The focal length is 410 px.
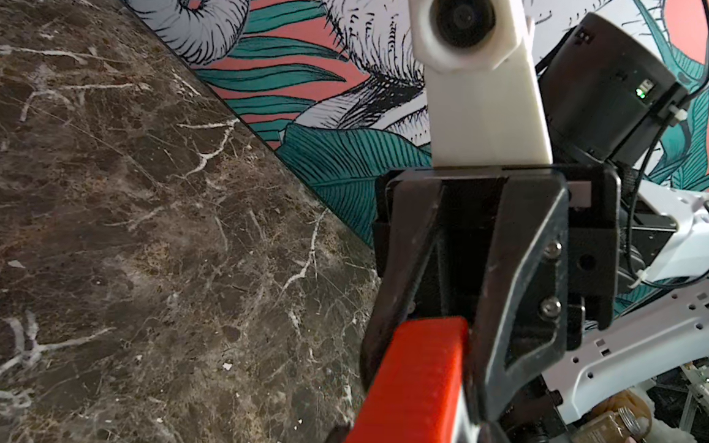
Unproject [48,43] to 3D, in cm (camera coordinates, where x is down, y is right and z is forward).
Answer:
(-16.9, -30.2, 45.7)

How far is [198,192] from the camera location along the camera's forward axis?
0.47 m

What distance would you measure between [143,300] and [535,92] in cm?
32.6

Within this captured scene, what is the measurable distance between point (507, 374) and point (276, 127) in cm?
64.7

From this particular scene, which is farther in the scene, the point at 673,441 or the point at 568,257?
the point at 673,441

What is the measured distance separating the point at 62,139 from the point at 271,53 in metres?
0.34

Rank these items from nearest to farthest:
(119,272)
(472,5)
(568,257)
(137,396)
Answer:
(472,5), (568,257), (137,396), (119,272)

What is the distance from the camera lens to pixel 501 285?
11.1 centimetres

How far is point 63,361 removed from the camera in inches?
11.48

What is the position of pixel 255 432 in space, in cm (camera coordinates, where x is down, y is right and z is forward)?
(15.5, -7.5, 34.4)

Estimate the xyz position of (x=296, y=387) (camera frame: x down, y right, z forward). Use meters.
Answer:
(0.144, -0.051, 0.400)

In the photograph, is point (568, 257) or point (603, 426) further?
point (603, 426)

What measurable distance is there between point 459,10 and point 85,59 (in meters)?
0.48

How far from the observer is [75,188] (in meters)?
0.38

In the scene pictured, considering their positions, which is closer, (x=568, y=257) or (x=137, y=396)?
(x=568, y=257)

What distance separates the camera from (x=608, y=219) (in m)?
0.15

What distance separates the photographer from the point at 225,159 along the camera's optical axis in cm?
54.2

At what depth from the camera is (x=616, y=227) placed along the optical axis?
147mm

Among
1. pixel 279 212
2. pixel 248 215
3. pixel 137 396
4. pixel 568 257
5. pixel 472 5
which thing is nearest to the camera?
pixel 472 5

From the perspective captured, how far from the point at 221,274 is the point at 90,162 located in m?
0.14

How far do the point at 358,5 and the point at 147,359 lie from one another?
50.6cm

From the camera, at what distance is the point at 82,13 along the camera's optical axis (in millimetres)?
527

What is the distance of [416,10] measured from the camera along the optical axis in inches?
5.08
